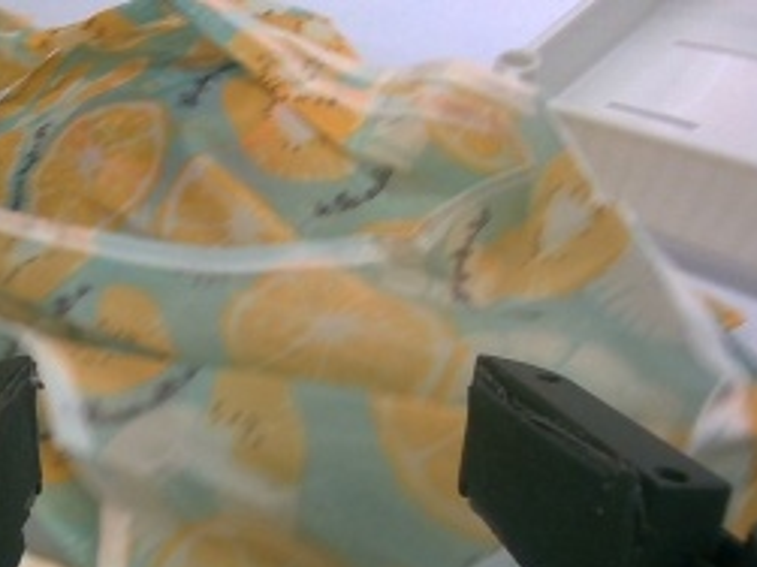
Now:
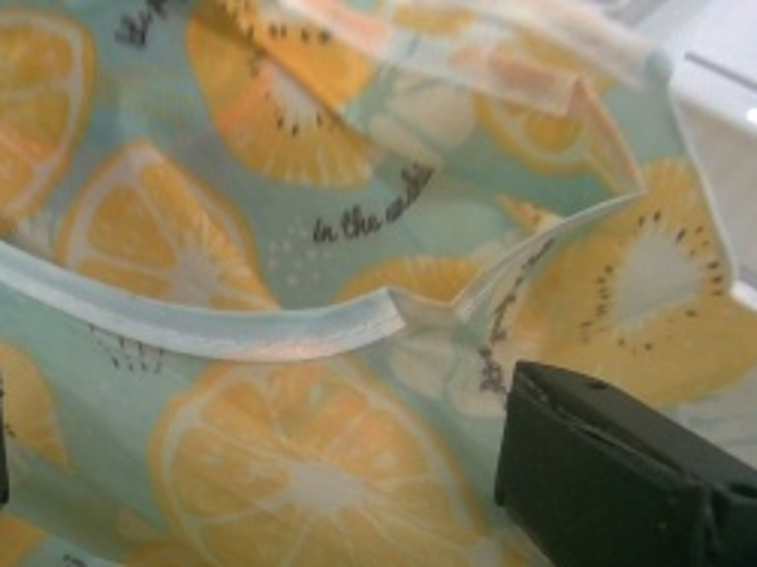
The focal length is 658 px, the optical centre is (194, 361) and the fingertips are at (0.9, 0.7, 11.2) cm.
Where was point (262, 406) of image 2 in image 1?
[293, 293]
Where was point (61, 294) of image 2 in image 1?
[158, 257]
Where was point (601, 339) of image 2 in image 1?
[528, 261]
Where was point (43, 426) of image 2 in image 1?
[152, 328]
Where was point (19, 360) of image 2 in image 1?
[133, 293]
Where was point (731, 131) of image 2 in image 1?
[624, 137]
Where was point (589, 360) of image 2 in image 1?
[522, 276]
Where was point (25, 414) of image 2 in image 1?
[139, 324]
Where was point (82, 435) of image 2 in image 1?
[178, 329]
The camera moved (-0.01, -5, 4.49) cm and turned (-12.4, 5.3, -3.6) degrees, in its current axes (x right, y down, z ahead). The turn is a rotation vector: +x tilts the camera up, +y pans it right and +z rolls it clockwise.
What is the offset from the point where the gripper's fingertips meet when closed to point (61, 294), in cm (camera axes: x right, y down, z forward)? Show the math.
Same point in image 1: (158, 257)
Lens distortion: small
Without the rotation = (158, 257) rotated by (12.4, -5.3, 3.6) degrees = (104, 97)
Disparity in y = 97 - 294 = -197 px
Pixels from centre = 97 - 361 = -264 px
Depth = (focal length × move down - pixels from centre × move ahead) / disparity = (658 × (-5) - (-264) × 4.49) / (-197) = (-3290 - (-1185.36)) / (-197) = -2104.64 / (-197) = 10.7 cm
Right of the camera = (x - centre x) × depth / focal length = (61 - 194) × 10.7 / 658 = -2.2 cm
Down from the camera = (y - centre y) × depth / focal length = (294 - 361) × 10.7 / 658 = -1.1 cm
From the fingertips = (right, down, depth) - fingertips = (-2.2, -1.1, 10.7) - (0.9, 0.7, 11.2) = (-3.1, -1.8, -0.5) cm
Between the fingers? no
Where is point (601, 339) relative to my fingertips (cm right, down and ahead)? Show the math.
Same point in image 1: (528, 261)
Lens distortion: small
Without the rotation = (528, 261) rotated by (12.4, -5.3, 3.6) degrees = (480, 136)
Disparity in y = 136 - 339 = -203 px
Pixels from centre = 136 - 361 = -225 px
Depth = (focal length × move down - pixels from centre × move ahead) / disparity = (658 × (-5) - (-225) × 4.49) / (-203) = (-3290 - (-1010.25)) / (-203) = -2279.75 / (-203) = 11.2 cm
Right of the camera = (x - centre x) × depth / focal length = (601 - 194) × 11.2 / 658 = 6.9 cm
Down from the camera = (y - centre y) × depth / focal length = (339 - 361) × 11.2 / 658 = -0.4 cm
From the fingertips = (right, down, depth) - fingertips = (6.9, -0.4, 11.2) - (0.9, 0.7, 11.2) = (6.0, -1.1, 0.0) cm
Between the fingers? no
